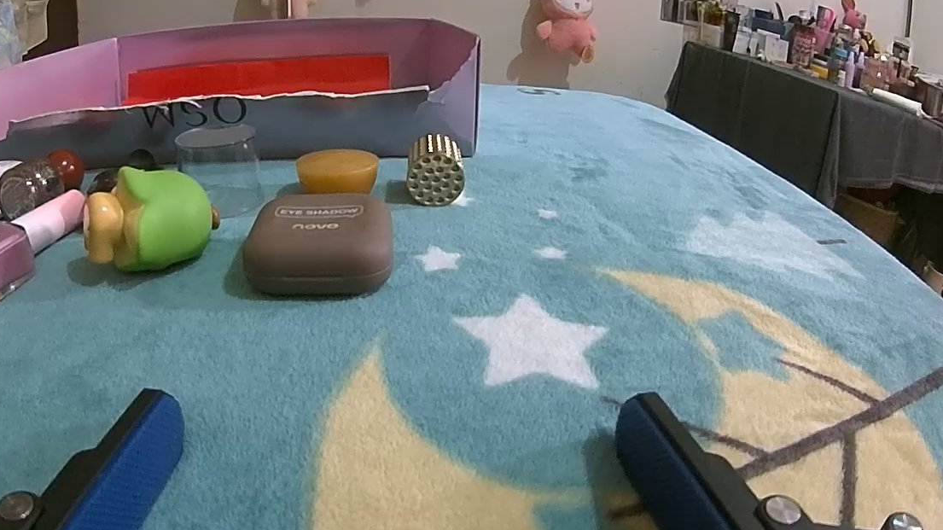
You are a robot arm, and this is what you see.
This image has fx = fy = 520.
**Question:** For this image, determine the depth of the box near (67, 97). Roughly is fine.
**Answer:** 35 centimetres

**Question:** Can you measure the brown eye-shadow case near (323, 244) to the box near (67, 97)? Roughly is fine.
**Answer:** 34 centimetres

**Question:** From this photo, how wide is the brown eye-shadow case? Roughly is fine.
**Answer:** 5 centimetres

